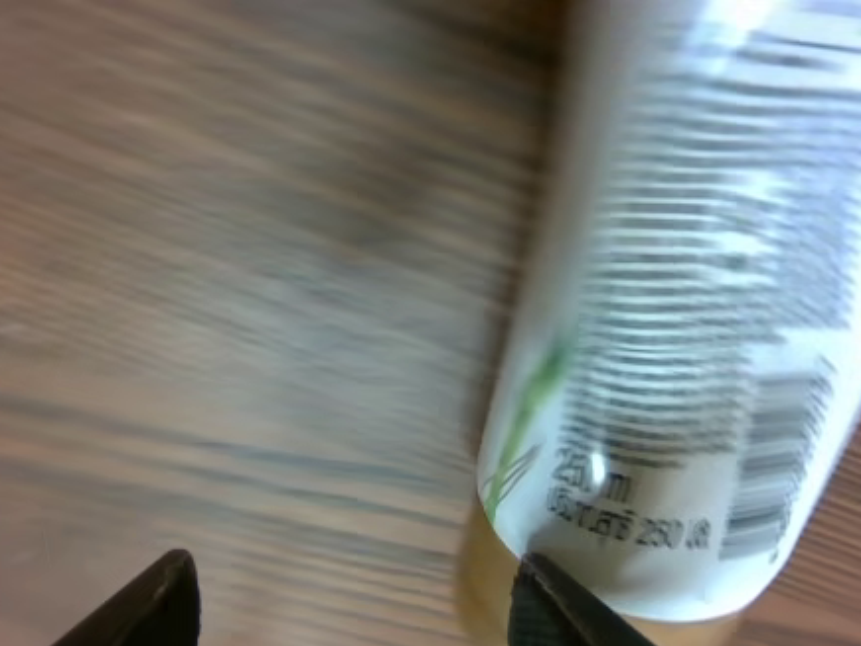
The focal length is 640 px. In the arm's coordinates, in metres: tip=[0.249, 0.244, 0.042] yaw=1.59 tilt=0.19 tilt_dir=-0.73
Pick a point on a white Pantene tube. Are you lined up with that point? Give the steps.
White Pantene tube: at (777, 129)
Going straight down, the gripper lands at: (382, 394)
Offset right in the image ~ 0.056 m
Offset up in the image ~ 0.058 m
Image right, in the arm's axes = (cos(yaw), sin(yaw)) = (cos(1.59), sin(1.59)) = (-0.019, 1.000)
Image up, in the arm's axes = (-sin(yaw), cos(yaw)) = (-1.000, -0.019)
Move = offset right * image right + offset up * image up = 0.056 * (-0.019, 1.000) + 0.058 * (-1.000, -0.019) = (-0.059, 0.055) m
Target = tip + move = (0.249, 0.244) + (-0.059, 0.055) = (0.190, 0.299) m
Distance to move = sqrt((-0.059)**2 + 0.055**2) = 0.081 m
Lined up (within 0.02 m)? 0.081 >= 0.02, so no
